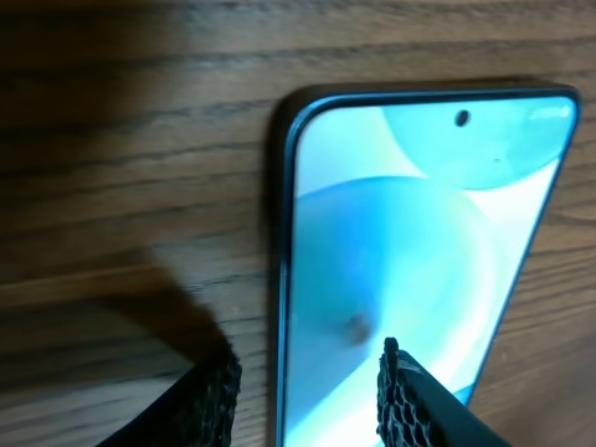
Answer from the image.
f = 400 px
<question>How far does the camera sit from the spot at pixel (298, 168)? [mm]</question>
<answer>72 mm</answer>
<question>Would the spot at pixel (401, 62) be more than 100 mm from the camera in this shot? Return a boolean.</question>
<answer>false</answer>
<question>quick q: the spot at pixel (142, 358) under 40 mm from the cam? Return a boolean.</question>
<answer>false</answer>
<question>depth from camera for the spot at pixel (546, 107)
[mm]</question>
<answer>87 mm</answer>
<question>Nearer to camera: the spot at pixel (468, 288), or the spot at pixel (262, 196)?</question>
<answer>the spot at pixel (262, 196)</answer>
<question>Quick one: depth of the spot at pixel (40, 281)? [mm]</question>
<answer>70 mm</answer>
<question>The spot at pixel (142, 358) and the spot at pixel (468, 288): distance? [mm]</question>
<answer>84 mm</answer>
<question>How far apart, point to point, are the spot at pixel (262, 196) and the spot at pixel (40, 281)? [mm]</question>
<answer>41 mm</answer>
